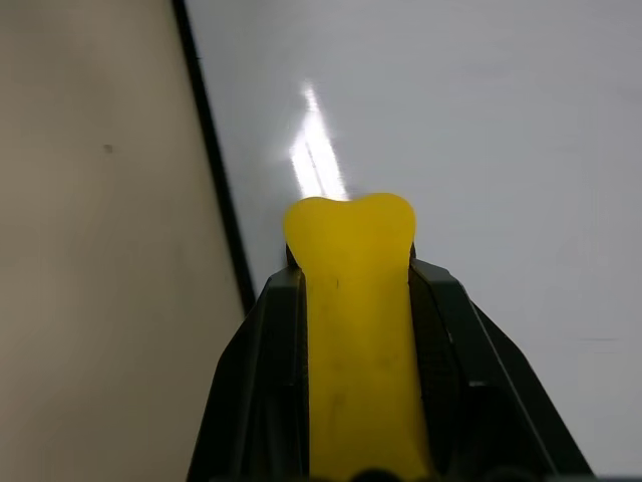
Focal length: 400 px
How distant is the spot at (304, 237) from the spot @ (350, 290)?
Answer:
1.7 cm
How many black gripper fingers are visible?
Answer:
There are two black gripper fingers.
Is the spot @ (350, 290) less than 20 cm from the camera? Yes or no?
Answer:
yes
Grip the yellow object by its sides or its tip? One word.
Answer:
Sides
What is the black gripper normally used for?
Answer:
Grasping and holding objects
Would you say the spot at (304, 237) lies more than 20 cm from where the camera is? Yes or no?
Answer:
no
Is the spot at (521, 382) at a shallower depth than the spot at (363, 164)? Yes or no?
Answer:
yes
